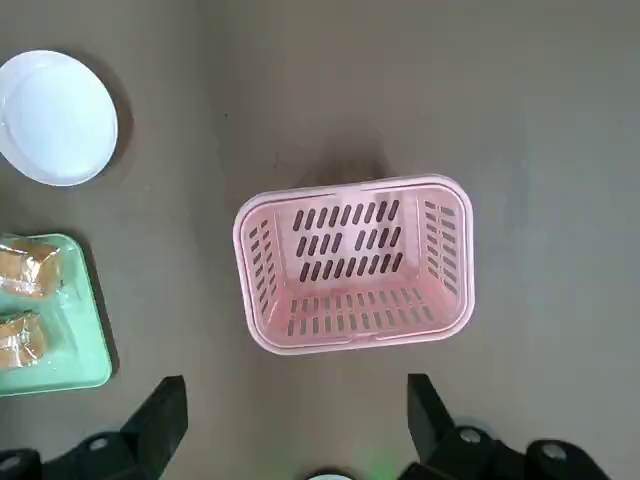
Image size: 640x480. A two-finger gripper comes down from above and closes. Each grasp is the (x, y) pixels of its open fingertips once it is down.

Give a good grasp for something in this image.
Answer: [[341, 177], [342, 199]]

